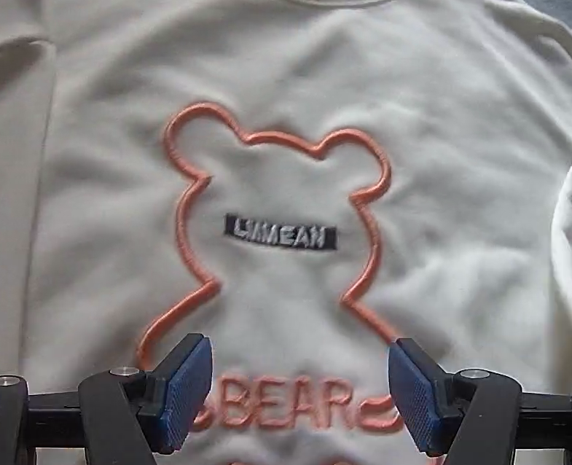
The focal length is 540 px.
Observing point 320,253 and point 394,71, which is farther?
point 394,71

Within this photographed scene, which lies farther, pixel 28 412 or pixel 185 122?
pixel 185 122

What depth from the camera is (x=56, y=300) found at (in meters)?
0.186

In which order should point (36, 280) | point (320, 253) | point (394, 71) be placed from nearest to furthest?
point (36, 280)
point (320, 253)
point (394, 71)

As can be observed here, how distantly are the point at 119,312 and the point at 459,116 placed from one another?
205 millimetres

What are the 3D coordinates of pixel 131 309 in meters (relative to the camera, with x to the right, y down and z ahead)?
(-0.056, 0.028, 0.194)

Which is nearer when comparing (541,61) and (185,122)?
(185,122)

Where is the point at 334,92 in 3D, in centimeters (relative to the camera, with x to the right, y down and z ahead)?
(2.4, -6.9, 26.5)

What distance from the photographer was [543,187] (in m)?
0.288

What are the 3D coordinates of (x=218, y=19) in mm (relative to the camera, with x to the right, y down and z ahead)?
(-34, -107, 260)

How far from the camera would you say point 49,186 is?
0.665 feet

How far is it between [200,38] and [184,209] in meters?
0.093

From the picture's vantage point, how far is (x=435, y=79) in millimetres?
292

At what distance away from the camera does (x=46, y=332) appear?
18.1 centimetres

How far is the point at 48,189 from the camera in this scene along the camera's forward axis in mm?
202

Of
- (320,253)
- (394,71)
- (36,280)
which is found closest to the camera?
(36,280)

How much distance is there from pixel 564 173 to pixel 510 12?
0.132m

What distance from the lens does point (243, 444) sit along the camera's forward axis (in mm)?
187

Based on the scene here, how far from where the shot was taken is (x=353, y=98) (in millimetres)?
266

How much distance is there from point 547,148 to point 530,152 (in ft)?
0.056

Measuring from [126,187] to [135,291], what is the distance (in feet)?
0.141

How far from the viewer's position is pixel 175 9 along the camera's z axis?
10.01 inches

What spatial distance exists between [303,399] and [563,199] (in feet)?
0.633
